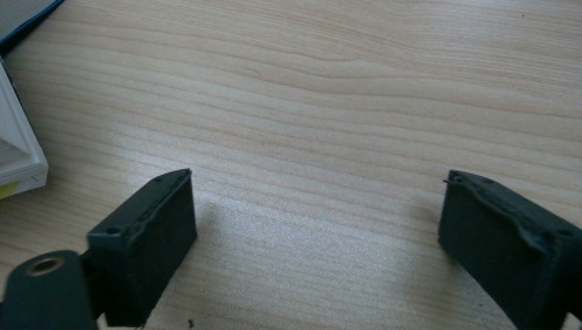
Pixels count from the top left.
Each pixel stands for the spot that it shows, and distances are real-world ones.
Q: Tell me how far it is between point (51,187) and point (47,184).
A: 0.2 centimeters.
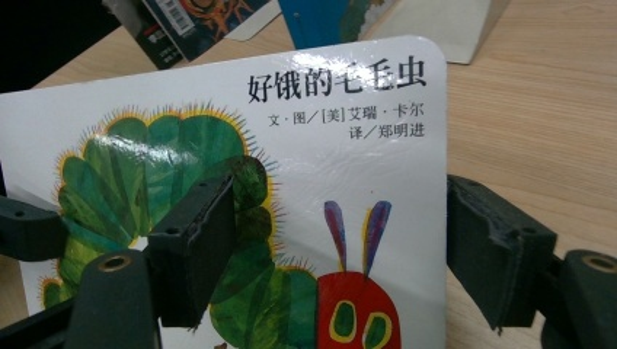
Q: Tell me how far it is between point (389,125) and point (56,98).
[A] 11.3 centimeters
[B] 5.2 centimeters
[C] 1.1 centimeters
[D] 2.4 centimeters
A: A
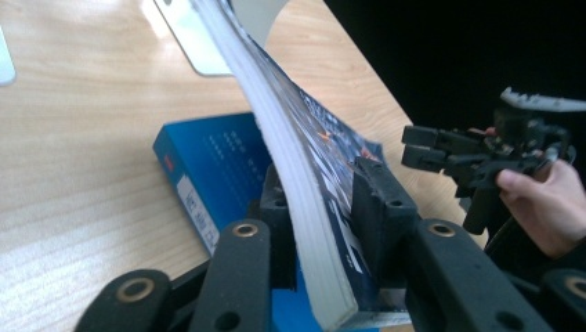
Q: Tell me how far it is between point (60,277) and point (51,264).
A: 0.8 centimeters.
